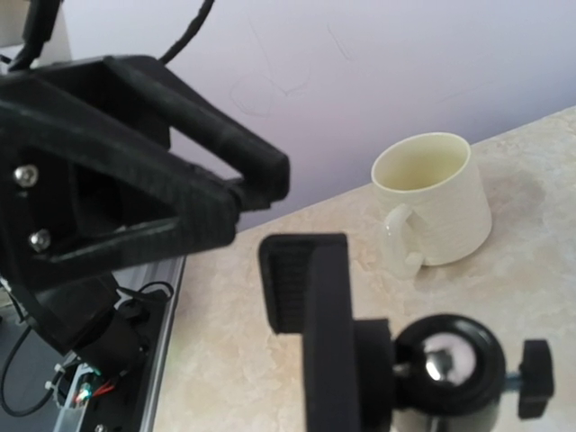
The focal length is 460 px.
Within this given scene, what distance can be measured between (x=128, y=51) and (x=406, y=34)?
0.323m

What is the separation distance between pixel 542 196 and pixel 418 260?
0.478ft

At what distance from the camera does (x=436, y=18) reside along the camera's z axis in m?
0.486

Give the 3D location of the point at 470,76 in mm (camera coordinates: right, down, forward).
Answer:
(227, -171, 524)

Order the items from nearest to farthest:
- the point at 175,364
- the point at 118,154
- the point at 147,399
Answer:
the point at 118,154 → the point at 147,399 → the point at 175,364

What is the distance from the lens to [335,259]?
0.110 meters

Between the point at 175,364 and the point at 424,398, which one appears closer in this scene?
the point at 424,398

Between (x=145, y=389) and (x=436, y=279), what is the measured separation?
0.296 m

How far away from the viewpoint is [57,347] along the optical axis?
381 mm

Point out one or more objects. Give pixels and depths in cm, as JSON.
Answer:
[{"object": "clamp", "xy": [324, 342], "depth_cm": 9.0}, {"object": "cream mug", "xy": [432, 208], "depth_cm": 36.7}]

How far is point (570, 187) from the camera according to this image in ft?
1.322

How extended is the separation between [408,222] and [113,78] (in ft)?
0.929

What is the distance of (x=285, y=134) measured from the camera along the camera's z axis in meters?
0.565

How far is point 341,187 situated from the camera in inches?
23.85

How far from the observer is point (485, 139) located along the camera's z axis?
0.569m

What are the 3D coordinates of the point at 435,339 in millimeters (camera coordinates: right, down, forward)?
(34, 27, 97)

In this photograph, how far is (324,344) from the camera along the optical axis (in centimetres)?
8.9

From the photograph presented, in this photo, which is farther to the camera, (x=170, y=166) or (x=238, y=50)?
(x=238, y=50)
